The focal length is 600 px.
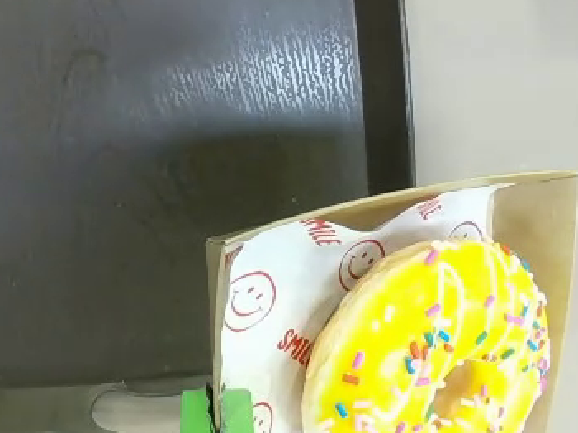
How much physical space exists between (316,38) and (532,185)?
14.5 centimetres

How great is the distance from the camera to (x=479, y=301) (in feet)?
0.59

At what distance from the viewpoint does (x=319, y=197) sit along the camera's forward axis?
31.5 cm

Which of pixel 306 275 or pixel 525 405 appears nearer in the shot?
pixel 306 275

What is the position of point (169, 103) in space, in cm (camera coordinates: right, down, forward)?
(-5.9, -5.7, 29.1)

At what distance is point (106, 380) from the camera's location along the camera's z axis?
0.33m

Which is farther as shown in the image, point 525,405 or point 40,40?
point 40,40

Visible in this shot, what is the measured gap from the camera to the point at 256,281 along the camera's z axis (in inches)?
6.19

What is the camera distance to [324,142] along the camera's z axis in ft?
1.01

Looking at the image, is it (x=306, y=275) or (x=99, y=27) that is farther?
(x=99, y=27)

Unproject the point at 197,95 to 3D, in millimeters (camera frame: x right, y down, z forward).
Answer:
(-45, -61, 292)

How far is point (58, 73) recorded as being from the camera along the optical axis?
11.07 inches

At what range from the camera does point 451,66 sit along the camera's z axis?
30.9 centimetres

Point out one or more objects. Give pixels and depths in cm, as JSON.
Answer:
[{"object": "yellow donut", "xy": [426, 366], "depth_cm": 17.3}]

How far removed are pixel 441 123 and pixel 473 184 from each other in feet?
0.49

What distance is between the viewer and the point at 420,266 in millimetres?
169

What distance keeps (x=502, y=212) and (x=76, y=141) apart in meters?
0.21
